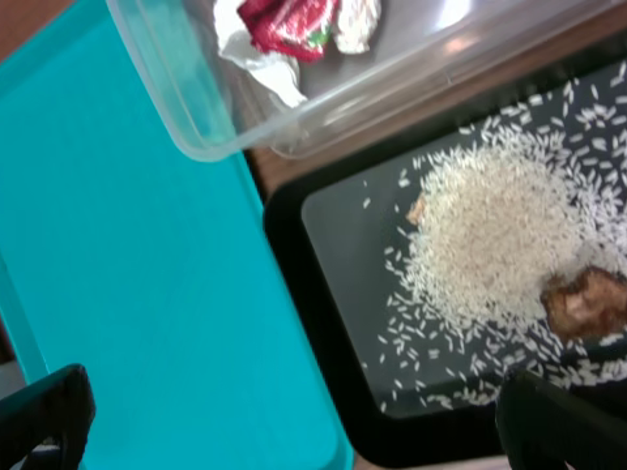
How far does the teal serving tray at (102,263) lie from the point of view of this shot? Around 36.8 cm
Which way is the brown chunk from the fingertips, left or right, and how far? Right: 15.6 cm
Could you work out how far sideways the hand needs to shift to line up with the black tray at (336,263)? Right: 2.9 cm
Give me the depth of the brown chunk. Around 22.1 cm
What left-right and up-down translation of the end effector aligns it with the red-and-white wrapper, leaving depth alone? Right: 0.1 cm; up: 7.9 cm
If the hand keeps moving straight where it points, how far until the fingertips are level with the red-and-white wrapper? Around 18.4 cm
